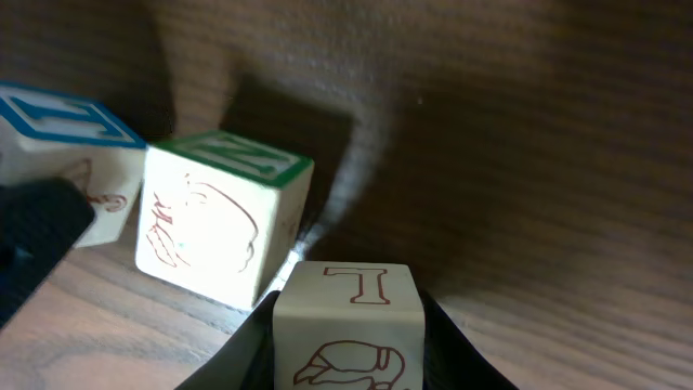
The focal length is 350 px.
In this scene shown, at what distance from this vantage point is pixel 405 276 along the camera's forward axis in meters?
0.086

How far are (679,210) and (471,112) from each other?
55mm

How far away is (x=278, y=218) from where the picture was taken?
72 mm

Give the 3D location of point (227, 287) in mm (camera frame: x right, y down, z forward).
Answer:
(-25, 20, 75)

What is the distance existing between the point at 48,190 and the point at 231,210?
0.041 m

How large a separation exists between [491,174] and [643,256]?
0.143 feet

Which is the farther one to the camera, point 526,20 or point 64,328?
point 64,328

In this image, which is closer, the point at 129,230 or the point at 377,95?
the point at 377,95

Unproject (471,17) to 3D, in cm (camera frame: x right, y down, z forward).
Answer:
(2.9, -4.0, 7.9)

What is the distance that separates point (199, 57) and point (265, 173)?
1.73 inches

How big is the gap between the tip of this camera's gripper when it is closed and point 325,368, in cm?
2.3

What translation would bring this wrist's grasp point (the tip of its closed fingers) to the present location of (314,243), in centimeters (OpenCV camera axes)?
(-0.8, -2.0, 0.8)

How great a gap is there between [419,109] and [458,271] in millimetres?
46

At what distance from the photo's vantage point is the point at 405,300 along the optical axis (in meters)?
0.074

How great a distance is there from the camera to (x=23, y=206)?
0.069 m

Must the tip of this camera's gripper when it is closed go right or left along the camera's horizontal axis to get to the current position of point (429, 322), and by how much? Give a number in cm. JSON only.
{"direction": "right", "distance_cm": 1.9}

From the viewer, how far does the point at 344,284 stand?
0.081m

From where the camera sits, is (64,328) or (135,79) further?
(64,328)

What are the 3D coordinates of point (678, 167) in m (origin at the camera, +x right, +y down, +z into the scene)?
(0.078, -0.006, 0.081)

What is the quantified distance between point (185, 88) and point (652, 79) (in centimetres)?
11.3

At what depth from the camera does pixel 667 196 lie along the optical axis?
0.083 meters

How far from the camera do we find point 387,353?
70 millimetres

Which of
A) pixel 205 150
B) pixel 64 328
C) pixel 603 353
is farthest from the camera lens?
pixel 64 328

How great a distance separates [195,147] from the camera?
0.245 ft

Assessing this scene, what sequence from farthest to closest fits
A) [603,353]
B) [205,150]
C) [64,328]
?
[64,328] > [603,353] > [205,150]

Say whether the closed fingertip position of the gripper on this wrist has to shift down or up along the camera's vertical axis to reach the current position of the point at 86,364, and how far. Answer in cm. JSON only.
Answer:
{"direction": "down", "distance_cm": 3.2}

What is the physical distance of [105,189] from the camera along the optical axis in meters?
0.093
